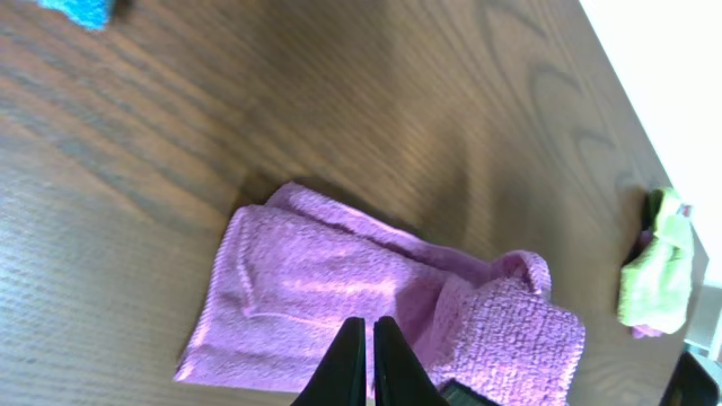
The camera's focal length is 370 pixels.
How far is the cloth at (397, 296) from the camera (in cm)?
18.1
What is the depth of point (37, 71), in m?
0.147
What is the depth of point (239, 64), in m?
0.189
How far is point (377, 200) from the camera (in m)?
0.254
